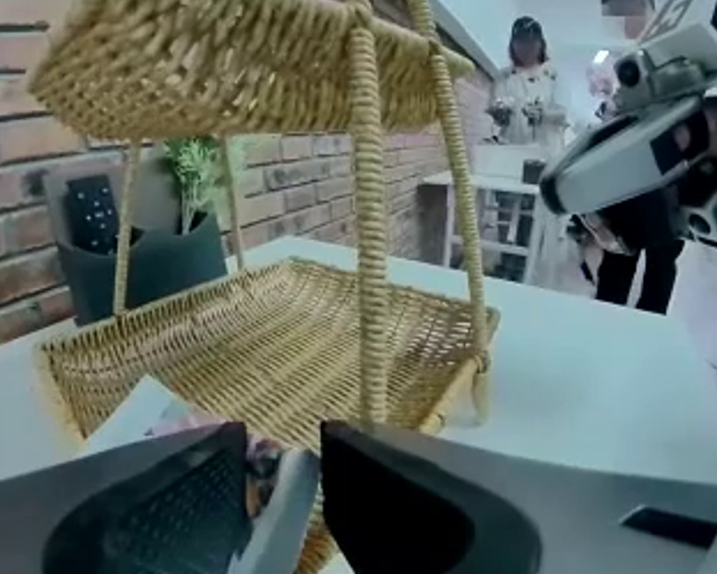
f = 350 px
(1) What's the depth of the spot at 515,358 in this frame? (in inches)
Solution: 12.1 in
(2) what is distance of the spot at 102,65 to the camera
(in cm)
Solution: 6.7 cm
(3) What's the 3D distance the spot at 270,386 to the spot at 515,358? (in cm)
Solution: 21.2 cm
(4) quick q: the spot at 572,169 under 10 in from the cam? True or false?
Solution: True
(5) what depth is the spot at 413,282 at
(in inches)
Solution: 17.6 in
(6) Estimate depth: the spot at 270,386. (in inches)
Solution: 9.0 in
